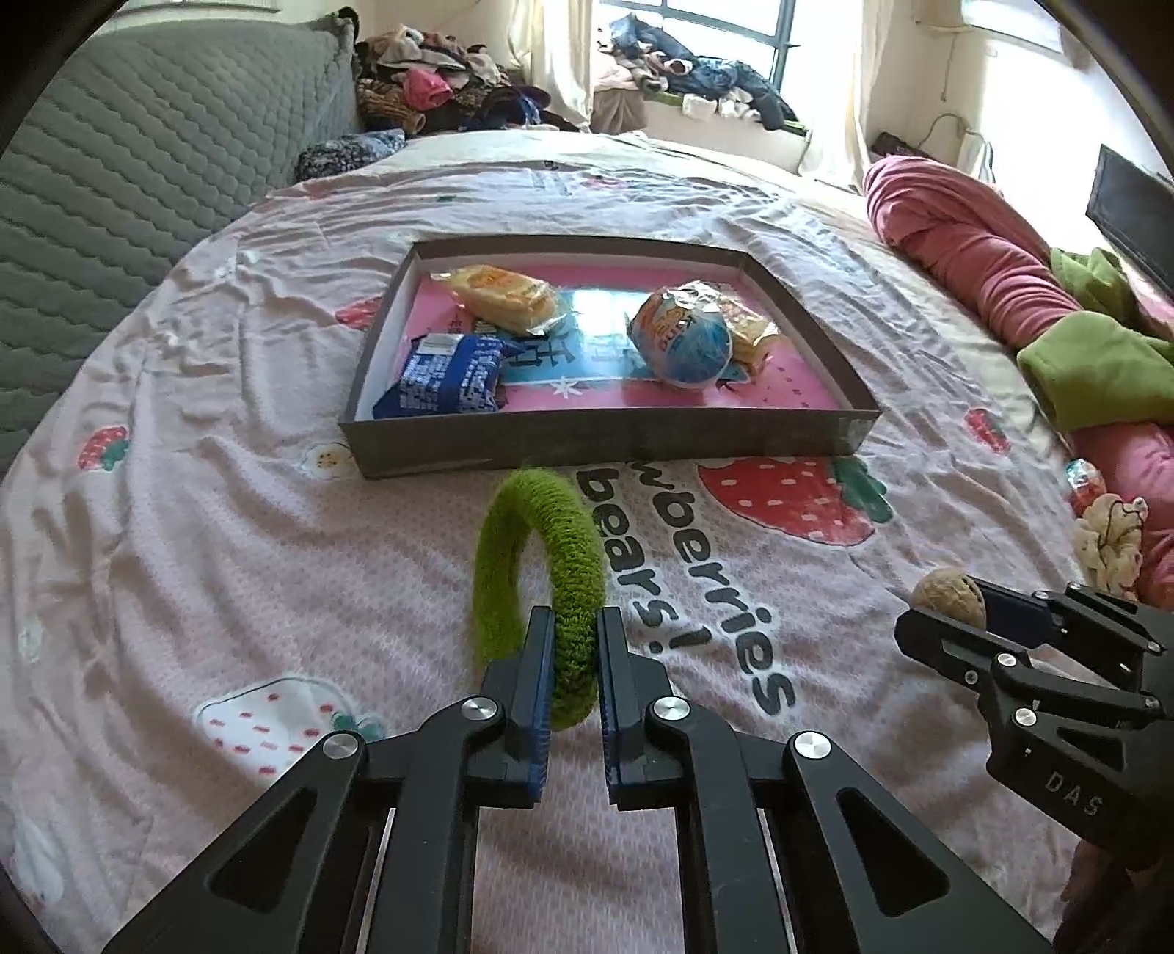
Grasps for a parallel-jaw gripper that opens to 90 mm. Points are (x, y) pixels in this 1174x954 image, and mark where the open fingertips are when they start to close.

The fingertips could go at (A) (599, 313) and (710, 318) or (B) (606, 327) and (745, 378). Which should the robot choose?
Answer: B

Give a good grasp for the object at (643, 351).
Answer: [[610, 324], [746, 376]]

